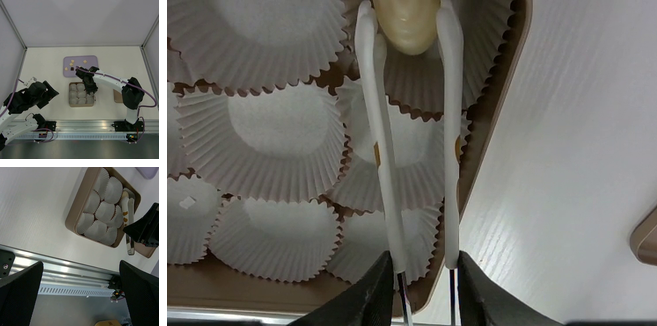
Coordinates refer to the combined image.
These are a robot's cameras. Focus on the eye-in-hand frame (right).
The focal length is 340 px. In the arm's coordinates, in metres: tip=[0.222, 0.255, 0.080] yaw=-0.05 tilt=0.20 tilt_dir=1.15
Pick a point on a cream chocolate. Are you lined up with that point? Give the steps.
Cream chocolate: at (407, 22)
Where the gripper would land: (419, 199)
Gap right in the image ≈ -0.003 m
Gap up in the image ≈ 0.087 m
Image right, in the arm's axes = (cos(yaw), sin(yaw)) = (cos(-0.05), sin(-0.05)) = (0.999, -0.050)
Image up, in the arm's axes = (-sin(yaw), cos(yaw)) = (0.050, 0.999)
Move = gap right · image right + gap up · image up = -0.003 · (0.999, -0.050) + 0.087 · (0.050, 0.999) = (0.001, 0.087) m
New position = tip + move = (0.222, 0.255) + (0.001, 0.087) = (0.223, 0.342) m
Distance to move = √(0.001² + 0.087²) = 0.087 m
Lined up (within 0.02 m)? 0.087 ≥ 0.02, so no
